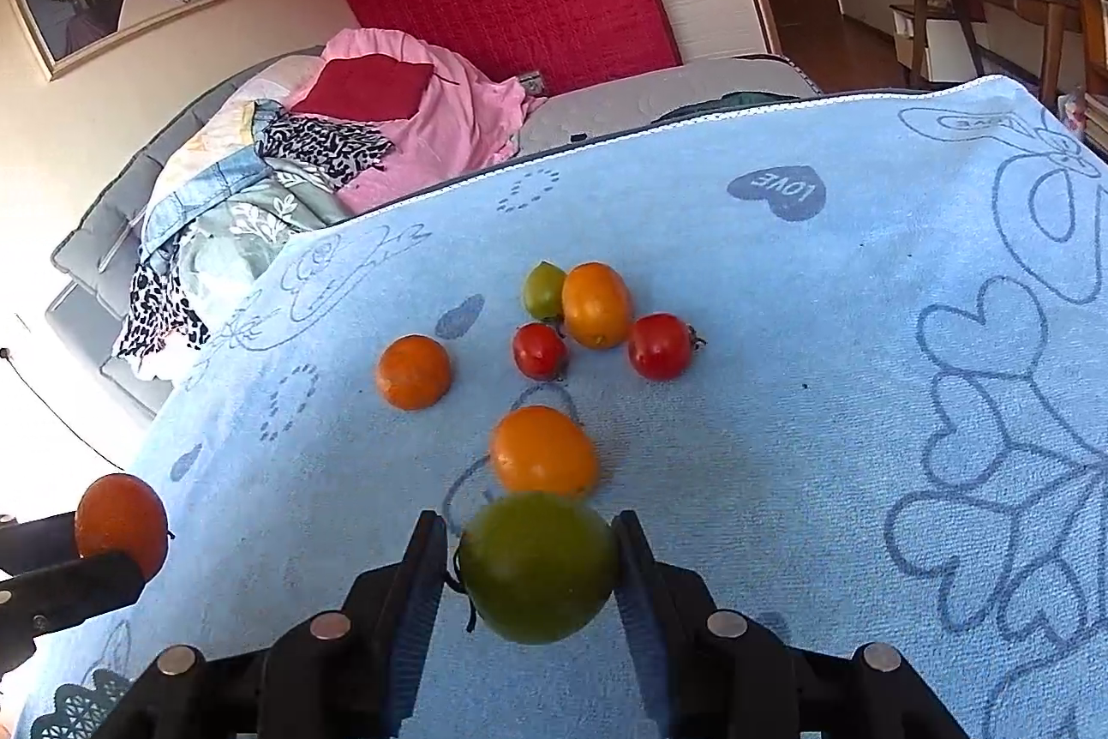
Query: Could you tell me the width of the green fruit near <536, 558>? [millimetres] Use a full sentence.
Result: The width across the green fruit near <536, 558> works out to 33 mm.
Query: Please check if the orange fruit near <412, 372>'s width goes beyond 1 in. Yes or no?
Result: Yes.
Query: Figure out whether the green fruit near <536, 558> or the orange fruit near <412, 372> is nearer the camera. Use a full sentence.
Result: For the orange fruit near <412, 372> versus the green fruit near <536, 558>, closer to the camera is the green fruit.
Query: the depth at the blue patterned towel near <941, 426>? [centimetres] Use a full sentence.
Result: The camera is separated from the blue patterned towel near <941, 426> by 15.0 cm.
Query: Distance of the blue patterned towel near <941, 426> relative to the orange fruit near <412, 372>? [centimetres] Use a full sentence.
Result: The vector from the orange fruit near <412, 372> to the blue patterned towel near <941, 426> has a length of 23.9 cm.
